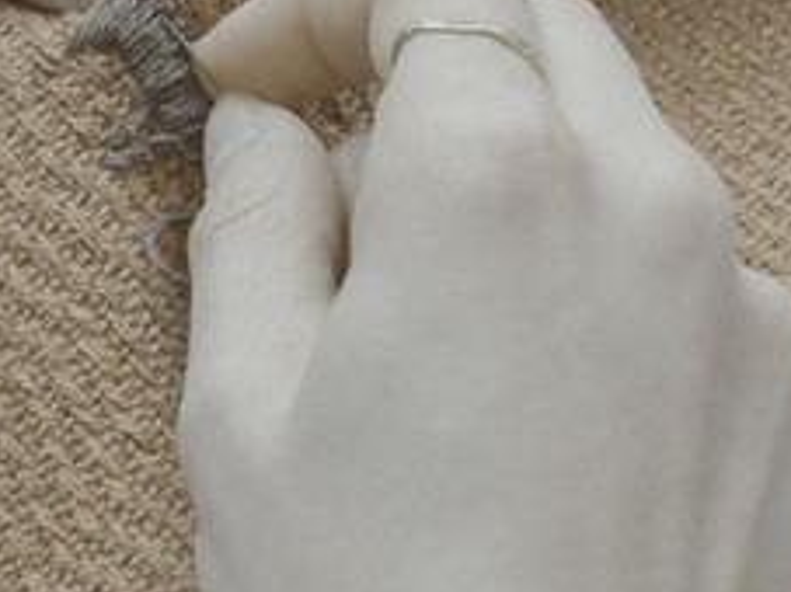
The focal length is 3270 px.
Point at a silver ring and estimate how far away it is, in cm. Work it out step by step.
Pixel: (468, 29)
Opposite edges: (398, 33), (538, 53)
Size in the image = sqrt((538 - 398)^2 + (53 - 33)^2) = 141 px
Real size: about 2.0 cm
Depth = focal length * real size / size in the image = 3270 * 2.0 / 141 = 46.4 cm
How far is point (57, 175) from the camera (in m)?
0.512
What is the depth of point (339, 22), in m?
0.492
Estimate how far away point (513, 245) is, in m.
0.443
